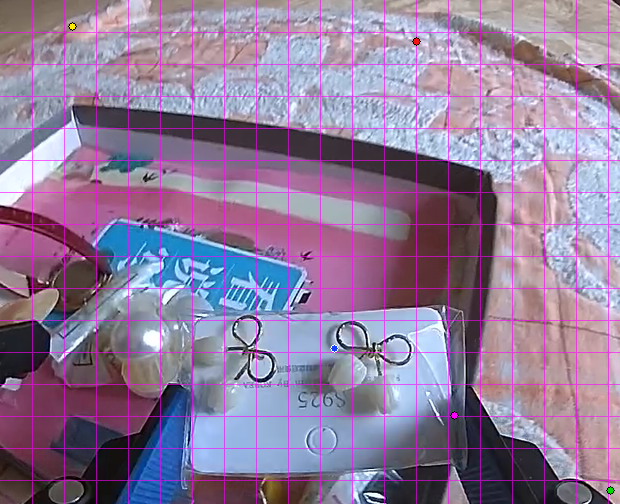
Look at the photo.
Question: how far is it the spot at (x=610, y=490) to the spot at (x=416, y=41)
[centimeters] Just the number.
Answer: 52.9

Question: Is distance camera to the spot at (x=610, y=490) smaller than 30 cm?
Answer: Yes

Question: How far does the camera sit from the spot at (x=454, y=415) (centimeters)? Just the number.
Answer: 10.5

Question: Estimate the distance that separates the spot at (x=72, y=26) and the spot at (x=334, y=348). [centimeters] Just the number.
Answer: 69.3

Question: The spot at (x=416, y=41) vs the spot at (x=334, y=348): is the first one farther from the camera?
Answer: Yes

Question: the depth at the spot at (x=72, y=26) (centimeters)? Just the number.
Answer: 59.8

